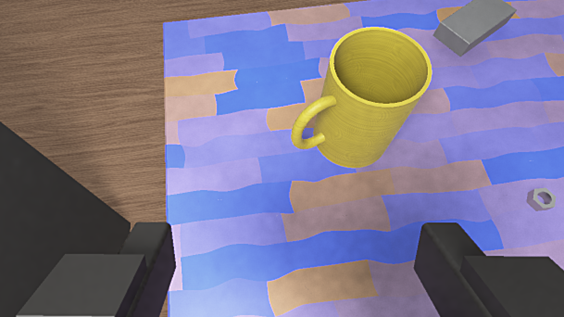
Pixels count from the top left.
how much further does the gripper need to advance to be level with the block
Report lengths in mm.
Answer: ~344 millimeters
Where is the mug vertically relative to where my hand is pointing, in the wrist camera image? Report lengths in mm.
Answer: Up 14 millimeters
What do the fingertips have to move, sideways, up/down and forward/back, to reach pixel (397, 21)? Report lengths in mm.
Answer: Right 153 millimeters / up 60 millimeters / forward 378 millimeters
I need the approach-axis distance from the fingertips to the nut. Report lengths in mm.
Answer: ~203 millimeters
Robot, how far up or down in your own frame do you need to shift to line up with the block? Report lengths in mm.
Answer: Up 61 millimeters
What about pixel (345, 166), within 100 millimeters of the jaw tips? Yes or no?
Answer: No
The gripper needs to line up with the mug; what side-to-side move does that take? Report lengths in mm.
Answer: Right 93 millimeters
